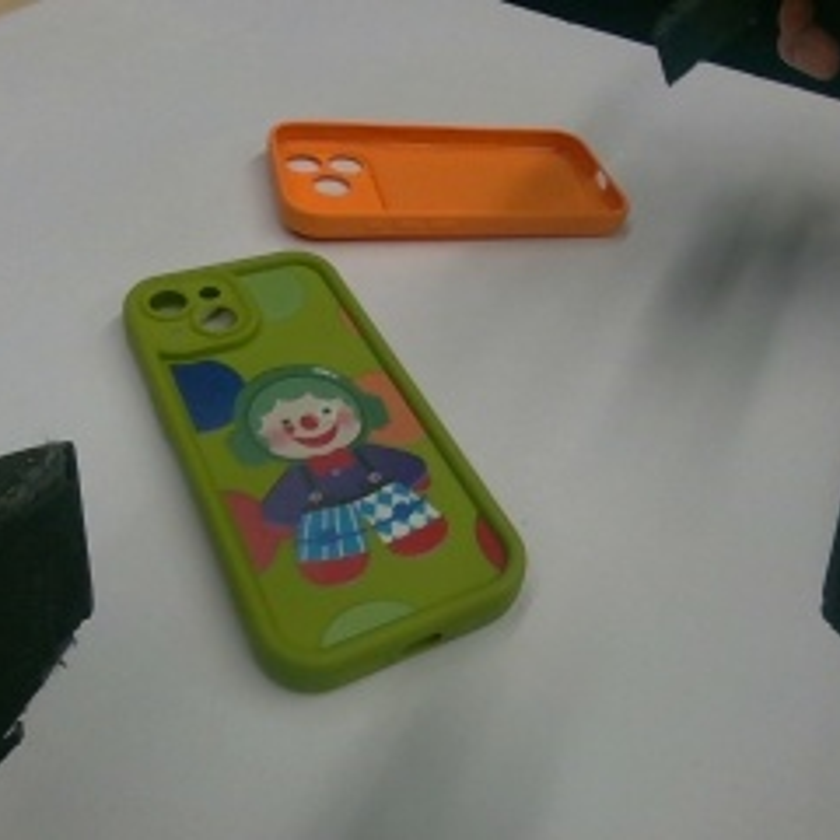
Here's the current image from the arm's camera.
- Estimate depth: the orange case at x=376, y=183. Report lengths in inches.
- Approx. 13.2 in.
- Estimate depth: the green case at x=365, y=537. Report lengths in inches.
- Approx. 7.9 in.
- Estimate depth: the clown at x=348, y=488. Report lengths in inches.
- Approx. 8.3 in.
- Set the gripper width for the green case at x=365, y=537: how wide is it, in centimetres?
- Approx. 7.4 cm.
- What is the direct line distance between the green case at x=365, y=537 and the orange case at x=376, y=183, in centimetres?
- Approx. 18.9 cm.
